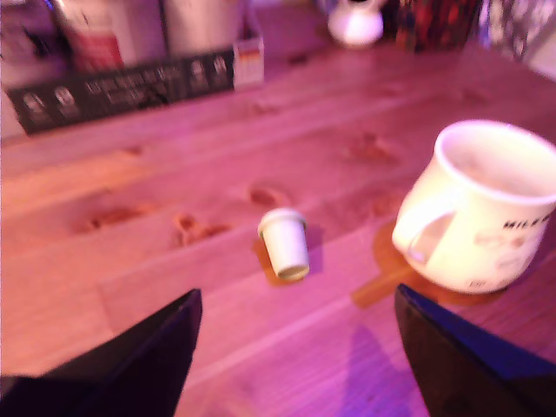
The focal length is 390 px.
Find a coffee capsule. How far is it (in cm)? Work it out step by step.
Pixel: (285, 243)
Edges: (280, 208), (286, 279)
Apparent size = sqrt((286 - 280)^2 + (279 - 208)^2) = 71 px
Real size ≈ 5.0 cm
Depth = focal length * real size / apparent size = 390 * 5.0 / 71 = 27.5 cm
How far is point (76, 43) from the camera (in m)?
0.35
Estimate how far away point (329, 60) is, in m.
0.52
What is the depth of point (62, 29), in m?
0.34
